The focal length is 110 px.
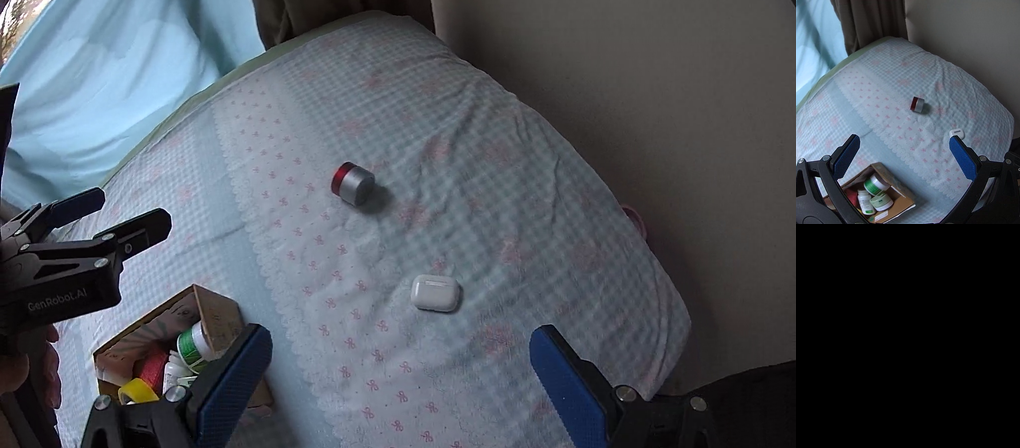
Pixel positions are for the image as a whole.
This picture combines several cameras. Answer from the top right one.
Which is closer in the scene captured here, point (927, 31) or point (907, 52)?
point (907, 52)

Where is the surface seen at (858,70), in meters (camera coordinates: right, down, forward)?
(-0.264, -0.214, 0.487)

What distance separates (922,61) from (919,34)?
1.173ft

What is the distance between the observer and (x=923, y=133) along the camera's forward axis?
1.247ft

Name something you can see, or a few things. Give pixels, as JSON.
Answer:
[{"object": "cardboard box", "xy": [900, 200]}]

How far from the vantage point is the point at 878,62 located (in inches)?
19.98

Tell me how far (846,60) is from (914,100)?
512 mm

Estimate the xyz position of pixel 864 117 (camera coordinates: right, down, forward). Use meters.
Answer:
(-0.171, 0.024, 0.396)

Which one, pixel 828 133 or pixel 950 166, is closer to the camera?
pixel 950 166

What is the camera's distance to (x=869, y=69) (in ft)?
1.607

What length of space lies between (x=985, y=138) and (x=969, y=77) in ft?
1.036

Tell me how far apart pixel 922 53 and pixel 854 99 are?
0.442 metres

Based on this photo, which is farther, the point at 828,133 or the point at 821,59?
the point at 821,59

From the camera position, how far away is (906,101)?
0.425 metres

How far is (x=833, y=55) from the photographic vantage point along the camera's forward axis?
60.6 centimetres

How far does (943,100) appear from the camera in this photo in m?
0.423

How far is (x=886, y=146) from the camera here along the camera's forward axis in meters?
0.363

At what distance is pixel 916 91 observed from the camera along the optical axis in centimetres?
43.9
